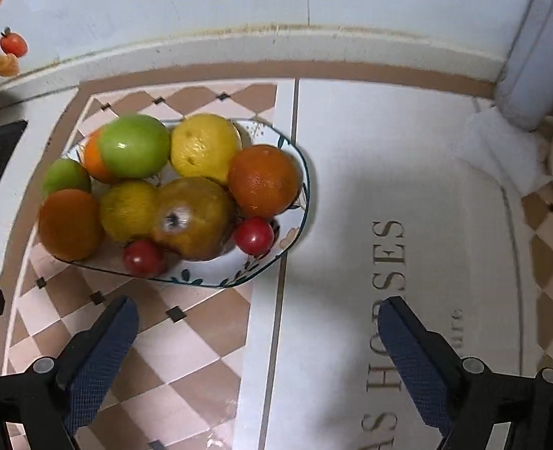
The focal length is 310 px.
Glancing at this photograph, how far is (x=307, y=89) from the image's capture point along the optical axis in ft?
1.072

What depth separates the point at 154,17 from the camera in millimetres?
298

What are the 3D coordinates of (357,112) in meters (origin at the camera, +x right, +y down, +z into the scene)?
(0.087, -0.117, 0.309)

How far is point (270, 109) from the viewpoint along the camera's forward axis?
1.044ft

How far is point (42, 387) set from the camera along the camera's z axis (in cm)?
5.6

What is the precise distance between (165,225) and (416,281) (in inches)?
7.82

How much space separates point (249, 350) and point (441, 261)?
17.5 centimetres

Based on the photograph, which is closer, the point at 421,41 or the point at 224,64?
the point at 421,41

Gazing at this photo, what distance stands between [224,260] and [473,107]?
1.084 feet

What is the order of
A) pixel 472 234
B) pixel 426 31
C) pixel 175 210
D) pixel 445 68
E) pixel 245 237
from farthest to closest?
pixel 445 68 > pixel 426 31 > pixel 472 234 > pixel 245 237 > pixel 175 210

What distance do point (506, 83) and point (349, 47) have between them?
0.660 feet

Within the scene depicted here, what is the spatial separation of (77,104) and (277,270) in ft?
1.209

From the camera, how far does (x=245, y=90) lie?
1.096 ft

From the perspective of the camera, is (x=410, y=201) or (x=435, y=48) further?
(x=435, y=48)

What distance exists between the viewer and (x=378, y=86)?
1.061ft

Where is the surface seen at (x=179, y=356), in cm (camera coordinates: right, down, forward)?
(-7.6, 10.6, 22.8)

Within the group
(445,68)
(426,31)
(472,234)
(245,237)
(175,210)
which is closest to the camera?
(175,210)

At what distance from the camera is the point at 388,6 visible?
0.270m

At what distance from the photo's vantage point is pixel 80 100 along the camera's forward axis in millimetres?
364

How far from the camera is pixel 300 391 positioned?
213 millimetres

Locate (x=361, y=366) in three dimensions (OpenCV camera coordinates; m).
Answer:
(0.066, 0.107, 0.217)

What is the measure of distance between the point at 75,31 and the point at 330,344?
0.475 meters

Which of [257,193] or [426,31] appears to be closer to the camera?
[257,193]
